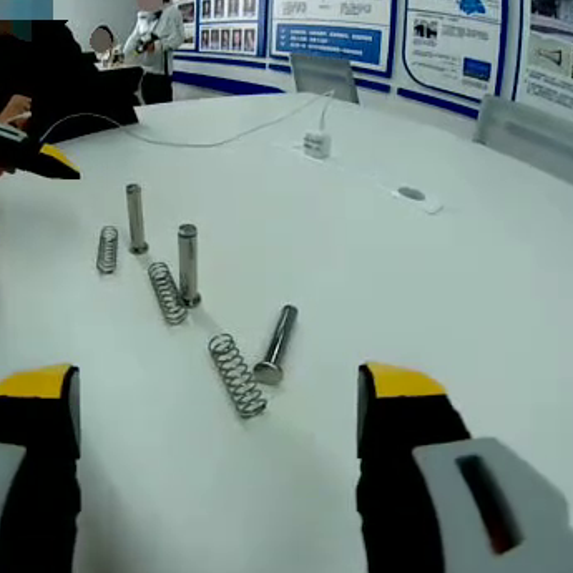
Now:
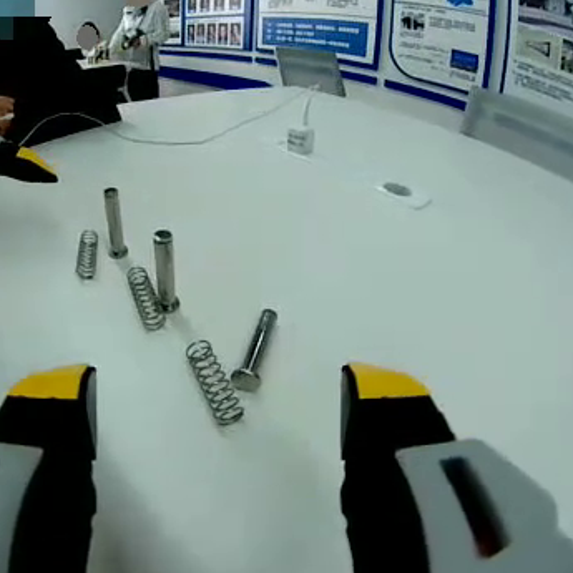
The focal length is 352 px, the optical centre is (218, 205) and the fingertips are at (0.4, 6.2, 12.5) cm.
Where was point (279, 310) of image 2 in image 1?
[300, 307]
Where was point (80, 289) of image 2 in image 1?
[99, 284]
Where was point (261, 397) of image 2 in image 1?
[283, 391]
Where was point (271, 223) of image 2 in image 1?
[289, 223]
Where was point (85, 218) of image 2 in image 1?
[105, 214]
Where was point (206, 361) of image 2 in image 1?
[229, 354]
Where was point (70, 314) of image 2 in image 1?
[89, 308]
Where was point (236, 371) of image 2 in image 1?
[259, 364]
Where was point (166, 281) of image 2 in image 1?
[189, 276]
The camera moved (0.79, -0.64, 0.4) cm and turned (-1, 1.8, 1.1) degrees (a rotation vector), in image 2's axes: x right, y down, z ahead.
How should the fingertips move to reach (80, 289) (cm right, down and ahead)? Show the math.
Match in image 1: (99, 284)
Lens distortion: too large to triangulate
Depth ~ 24.3 cm
Right of the camera ~ -10.3 cm
Down from the camera ~ 6.3 cm
Offset = (right, down, depth) - fingertips = (-10.3, 6.3, 24.3) - (0.4, 6.2, 12.5) = (-10.7, 0.1, 11.8) cm
If I closed now, would that point be between the fingertips? no
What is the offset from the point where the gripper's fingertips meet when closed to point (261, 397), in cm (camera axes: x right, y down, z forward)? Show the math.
Match in image 1: (283, 391)
Lens distortion: too large to triangulate
Depth ~ 17.0 cm
Right of the camera ~ 2.3 cm
Down from the camera ~ 10.5 cm
Offset = (right, down, depth) - fingertips = (2.3, 10.5, 17.0) - (0.4, 6.2, 12.5) = (1.9, 4.3, 4.5) cm
If I closed now, would that point be between the fingertips? no
